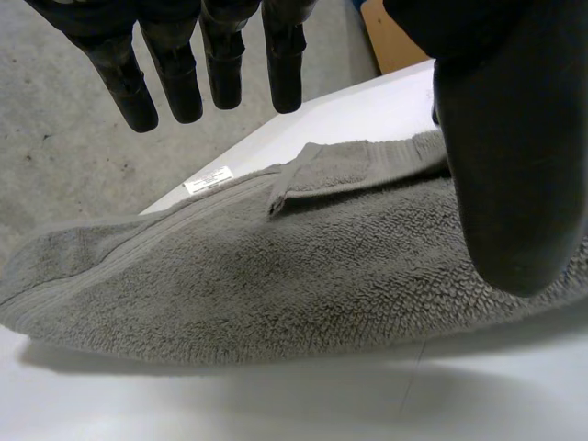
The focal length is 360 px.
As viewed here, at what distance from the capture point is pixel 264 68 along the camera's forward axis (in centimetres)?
86.6

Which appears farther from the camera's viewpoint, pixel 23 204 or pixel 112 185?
pixel 112 185

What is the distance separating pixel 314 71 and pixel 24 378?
3.054 ft

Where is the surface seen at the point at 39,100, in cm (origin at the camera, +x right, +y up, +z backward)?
(-36.9, 17.8, -51.7)

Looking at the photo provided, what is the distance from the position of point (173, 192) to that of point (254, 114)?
30.6 centimetres

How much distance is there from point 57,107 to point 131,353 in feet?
1.58

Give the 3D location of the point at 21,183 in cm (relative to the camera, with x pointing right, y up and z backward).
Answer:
(-37.9, 5.6, -49.6)

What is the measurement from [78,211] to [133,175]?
109 mm

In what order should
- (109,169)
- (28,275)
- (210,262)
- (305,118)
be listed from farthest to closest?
(305,118)
(109,169)
(28,275)
(210,262)

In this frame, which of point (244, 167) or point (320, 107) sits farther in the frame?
point (320, 107)

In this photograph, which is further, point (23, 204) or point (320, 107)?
point (320, 107)

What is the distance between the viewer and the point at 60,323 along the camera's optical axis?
8.91 inches

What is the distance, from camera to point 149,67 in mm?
647

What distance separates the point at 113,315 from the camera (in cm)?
22.1

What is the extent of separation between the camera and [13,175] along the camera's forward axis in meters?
0.49

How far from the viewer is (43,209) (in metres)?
0.51

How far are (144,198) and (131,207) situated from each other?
2.8 centimetres

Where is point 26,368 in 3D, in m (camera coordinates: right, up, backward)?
(-0.238, -0.129, -0.317)

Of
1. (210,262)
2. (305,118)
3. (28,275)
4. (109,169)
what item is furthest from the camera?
(305,118)

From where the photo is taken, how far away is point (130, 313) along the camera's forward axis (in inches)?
8.61

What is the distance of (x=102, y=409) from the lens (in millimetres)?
231

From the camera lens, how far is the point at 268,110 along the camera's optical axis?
0.88 metres

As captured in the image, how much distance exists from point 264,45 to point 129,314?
812 mm
